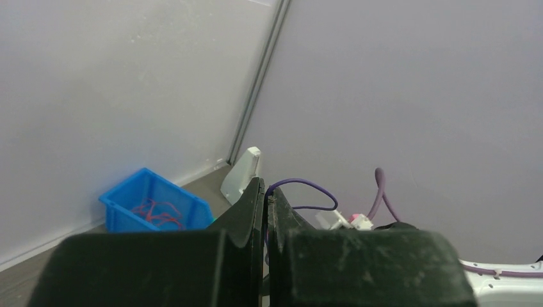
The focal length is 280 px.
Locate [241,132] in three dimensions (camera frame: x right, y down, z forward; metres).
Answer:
(-0.115, -0.084, 1.047)

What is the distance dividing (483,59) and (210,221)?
0.766 metres

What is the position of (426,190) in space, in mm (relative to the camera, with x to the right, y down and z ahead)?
(433, 101, 766)

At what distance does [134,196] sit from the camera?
73.5 centimetres

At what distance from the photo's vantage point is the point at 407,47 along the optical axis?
69.8cm

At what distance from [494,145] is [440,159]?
0.381ft

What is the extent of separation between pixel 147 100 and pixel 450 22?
72.8 cm

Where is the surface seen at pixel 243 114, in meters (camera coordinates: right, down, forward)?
(-0.102, -0.146, 1.012)

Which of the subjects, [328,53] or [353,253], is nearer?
[353,253]

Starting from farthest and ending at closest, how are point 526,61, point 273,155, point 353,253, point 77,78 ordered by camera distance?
point 273,155
point 526,61
point 77,78
point 353,253

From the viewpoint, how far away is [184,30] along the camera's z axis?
613 mm

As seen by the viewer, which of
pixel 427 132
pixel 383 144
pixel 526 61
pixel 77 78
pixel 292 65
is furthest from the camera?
pixel 292 65

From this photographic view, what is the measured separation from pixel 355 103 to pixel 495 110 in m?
0.328

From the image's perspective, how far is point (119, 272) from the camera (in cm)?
3.1

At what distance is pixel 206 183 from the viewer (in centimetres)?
95.3

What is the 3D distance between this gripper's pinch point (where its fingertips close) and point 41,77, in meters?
0.494

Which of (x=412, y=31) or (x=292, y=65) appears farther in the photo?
(x=292, y=65)

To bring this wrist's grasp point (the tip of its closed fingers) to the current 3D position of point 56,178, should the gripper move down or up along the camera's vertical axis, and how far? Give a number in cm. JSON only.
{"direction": "down", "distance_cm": 3.2}

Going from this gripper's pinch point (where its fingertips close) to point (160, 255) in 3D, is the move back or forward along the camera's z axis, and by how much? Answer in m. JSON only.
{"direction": "back", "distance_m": 0.117}

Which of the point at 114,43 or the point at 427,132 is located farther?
the point at 427,132

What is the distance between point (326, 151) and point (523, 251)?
0.556m

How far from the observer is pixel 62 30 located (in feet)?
1.415

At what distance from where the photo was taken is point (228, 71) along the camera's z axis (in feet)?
2.677

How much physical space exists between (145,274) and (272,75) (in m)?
0.940

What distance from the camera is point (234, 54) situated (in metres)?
0.799

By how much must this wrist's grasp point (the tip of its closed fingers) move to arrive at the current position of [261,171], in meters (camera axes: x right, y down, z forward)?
(-0.035, 0.049, 0.920)

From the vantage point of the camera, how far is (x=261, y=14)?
79.1cm
